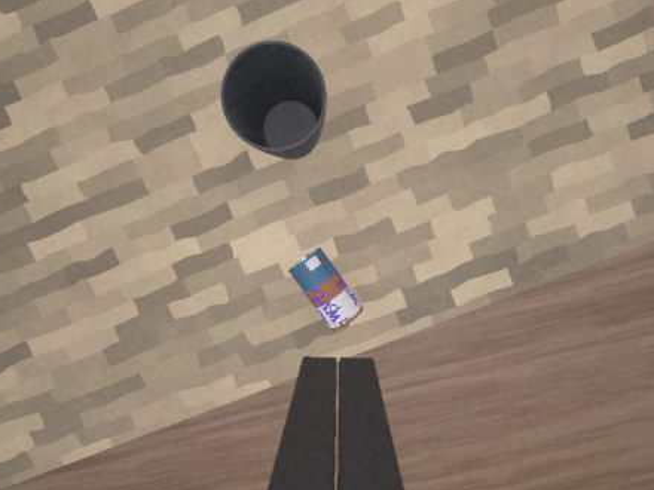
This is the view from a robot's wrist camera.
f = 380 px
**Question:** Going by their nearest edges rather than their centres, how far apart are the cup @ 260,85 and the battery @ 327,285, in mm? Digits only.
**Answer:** 58

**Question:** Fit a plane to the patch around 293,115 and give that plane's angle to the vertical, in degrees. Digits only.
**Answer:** 90

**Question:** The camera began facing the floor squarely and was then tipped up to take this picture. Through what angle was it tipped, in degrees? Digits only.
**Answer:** 5

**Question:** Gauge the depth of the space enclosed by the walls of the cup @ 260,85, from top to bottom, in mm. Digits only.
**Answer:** 70

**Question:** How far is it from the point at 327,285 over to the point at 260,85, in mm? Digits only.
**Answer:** 123

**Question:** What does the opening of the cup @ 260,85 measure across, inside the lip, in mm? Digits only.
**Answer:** 47

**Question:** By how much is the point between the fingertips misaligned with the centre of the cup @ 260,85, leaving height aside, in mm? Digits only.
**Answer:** 108

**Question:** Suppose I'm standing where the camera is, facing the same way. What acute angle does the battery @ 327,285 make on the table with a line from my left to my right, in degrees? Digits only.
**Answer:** 55

